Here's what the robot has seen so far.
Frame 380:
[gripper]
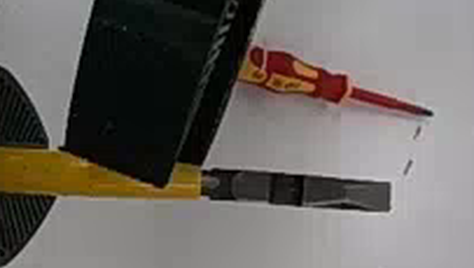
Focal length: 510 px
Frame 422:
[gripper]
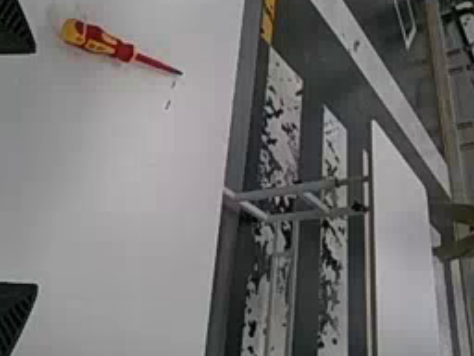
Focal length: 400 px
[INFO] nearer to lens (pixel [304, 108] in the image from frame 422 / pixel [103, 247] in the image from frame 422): Pixel [103, 247] in the image from frame 422
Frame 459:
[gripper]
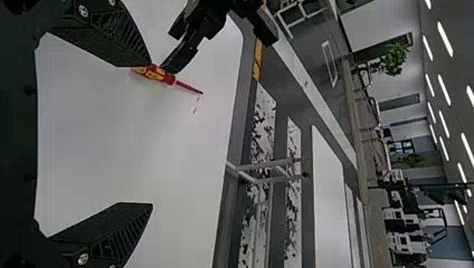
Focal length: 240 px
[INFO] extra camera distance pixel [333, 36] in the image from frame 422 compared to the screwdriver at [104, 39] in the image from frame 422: 2997 mm
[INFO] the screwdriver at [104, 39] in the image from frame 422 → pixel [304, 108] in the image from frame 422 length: 2375 mm
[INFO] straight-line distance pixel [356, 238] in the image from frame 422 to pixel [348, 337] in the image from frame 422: 704 mm
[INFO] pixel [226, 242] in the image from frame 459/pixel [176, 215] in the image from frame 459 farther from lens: Pixel [226, 242] in the image from frame 459
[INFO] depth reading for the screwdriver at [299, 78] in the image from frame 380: 384 mm
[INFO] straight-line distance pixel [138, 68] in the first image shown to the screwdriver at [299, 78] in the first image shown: 286 mm
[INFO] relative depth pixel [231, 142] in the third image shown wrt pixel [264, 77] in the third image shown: -770 mm
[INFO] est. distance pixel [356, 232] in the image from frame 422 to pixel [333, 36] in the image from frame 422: 1625 mm
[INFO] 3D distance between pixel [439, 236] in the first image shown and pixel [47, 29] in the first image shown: 350 mm
